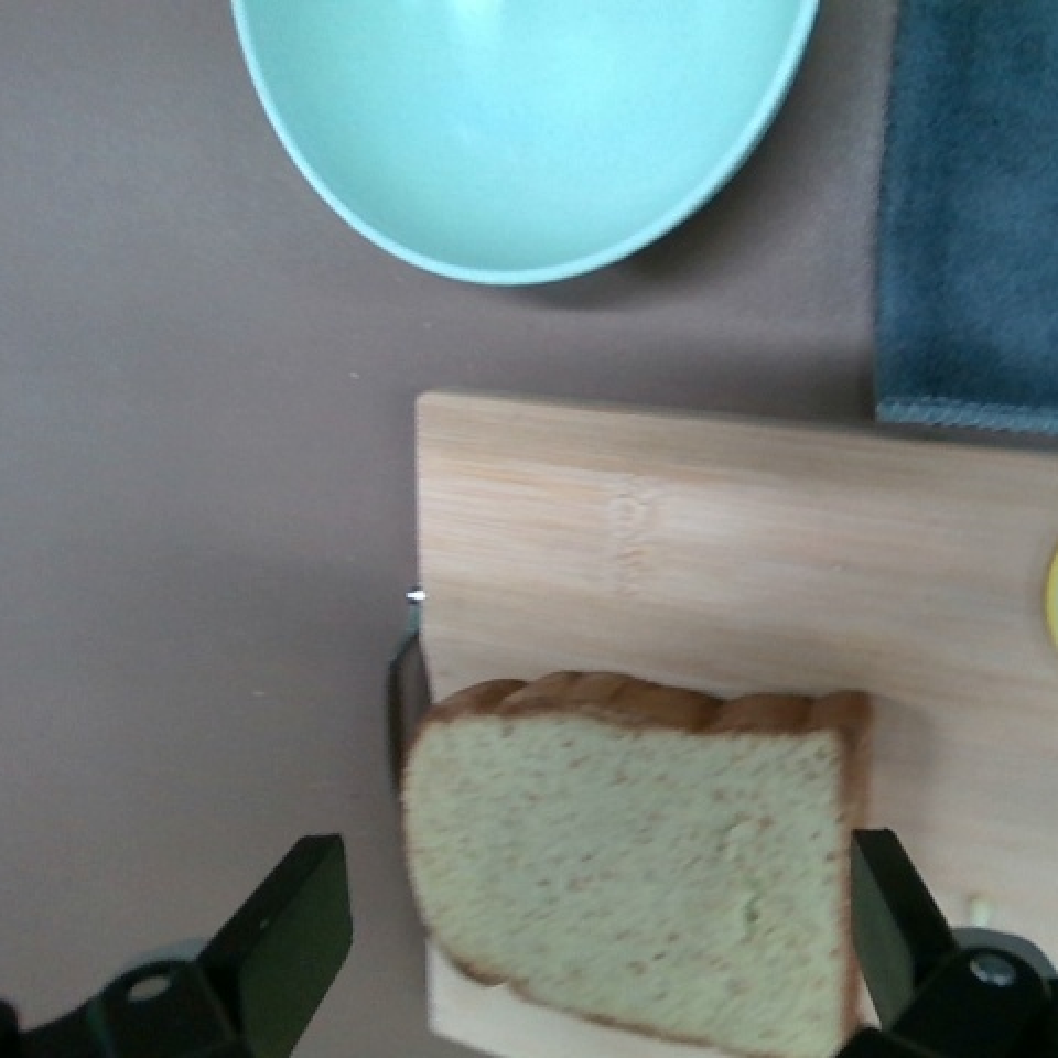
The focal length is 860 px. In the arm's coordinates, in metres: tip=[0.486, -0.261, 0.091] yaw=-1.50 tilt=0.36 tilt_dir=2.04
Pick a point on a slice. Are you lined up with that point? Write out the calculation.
Slice: at (642, 882)
Spot straight below the gripper: (715, 670)
Gap right in the picture ≈ -0.016 m
Gap up in the picture ≈ -0.062 m
Picture right, in the arm's axes = (cos(yaw), sin(yaw)) = (cos(-1.50), sin(-1.50)) = (0.071, -0.997)
Picture up, in the arm's axes = (-sin(yaw), cos(yaw)) = (0.997, 0.071)
Move = gap right × picture right + gap up × picture up = -0.016 × (0.071, -0.997) + (-0.062) × (0.997, 0.071) = (-0.063, 0.012) m
New position = tip + move = (0.486, -0.261) + (-0.063, 0.012) = (0.423, -0.249) m
Distance to move = √((-0.063)² + 0.012²) = 0.064 m
Lined up (within 0.02 m)? 0.064 ≥ 0.02, so no
